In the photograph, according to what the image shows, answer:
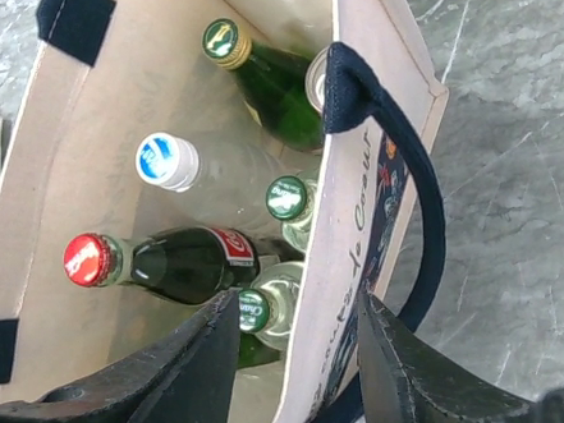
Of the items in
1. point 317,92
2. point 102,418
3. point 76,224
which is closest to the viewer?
point 102,418

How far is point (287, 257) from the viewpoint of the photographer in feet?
1.435

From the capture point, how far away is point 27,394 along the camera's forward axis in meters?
0.306

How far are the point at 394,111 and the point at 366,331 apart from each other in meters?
0.140

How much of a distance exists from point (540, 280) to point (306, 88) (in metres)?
0.239

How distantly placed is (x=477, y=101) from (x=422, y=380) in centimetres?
39.5

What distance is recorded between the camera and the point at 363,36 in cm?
24.5

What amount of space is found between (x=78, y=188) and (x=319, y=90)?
0.166 m

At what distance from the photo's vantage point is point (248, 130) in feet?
1.394

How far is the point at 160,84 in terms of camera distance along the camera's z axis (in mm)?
337

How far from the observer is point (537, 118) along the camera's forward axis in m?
0.405

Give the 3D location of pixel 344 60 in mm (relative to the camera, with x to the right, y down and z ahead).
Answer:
(25, -59, 200)

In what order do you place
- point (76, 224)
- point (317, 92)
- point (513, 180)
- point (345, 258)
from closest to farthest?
1. point (345, 258)
2. point (76, 224)
3. point (317, 92)
4. point (513, 180)

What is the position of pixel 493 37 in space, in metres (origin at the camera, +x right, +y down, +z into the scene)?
(0.181, -0.149, 0.428)

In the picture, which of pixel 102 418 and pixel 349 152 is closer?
pixel 102 418

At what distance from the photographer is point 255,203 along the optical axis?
35.3 cm

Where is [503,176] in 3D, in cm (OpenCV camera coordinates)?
(18.4, -2.9, 41.0)

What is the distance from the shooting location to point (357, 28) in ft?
0.764

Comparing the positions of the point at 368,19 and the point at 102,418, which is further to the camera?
the point at 368,19

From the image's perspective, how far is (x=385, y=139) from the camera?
0.292 m

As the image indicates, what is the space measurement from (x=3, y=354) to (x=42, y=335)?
2.4 cm

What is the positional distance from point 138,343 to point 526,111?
0.364 metres
